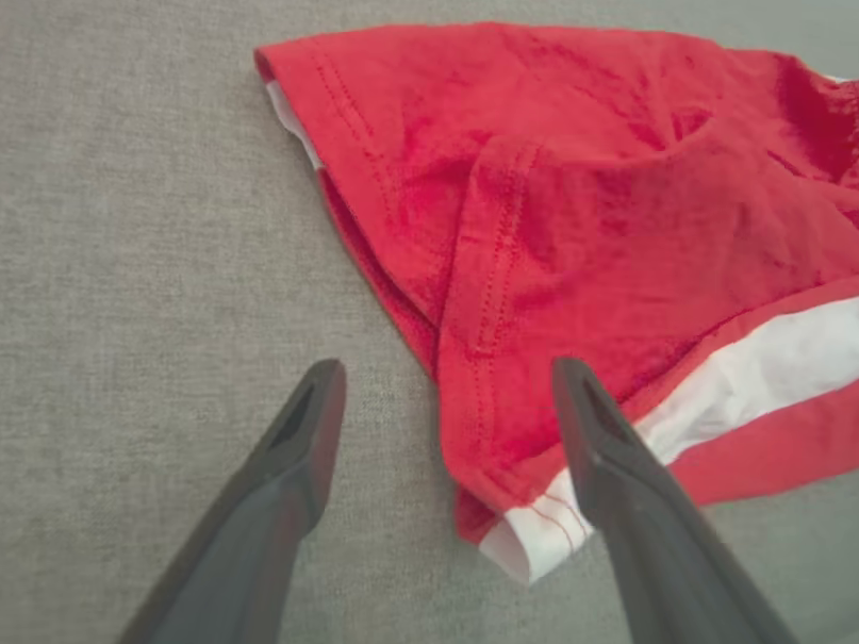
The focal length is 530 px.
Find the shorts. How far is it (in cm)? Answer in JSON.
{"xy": [630, 227], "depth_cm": 16.6}
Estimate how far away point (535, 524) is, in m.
0.129
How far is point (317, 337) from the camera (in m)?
0.149
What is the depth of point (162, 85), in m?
0.162
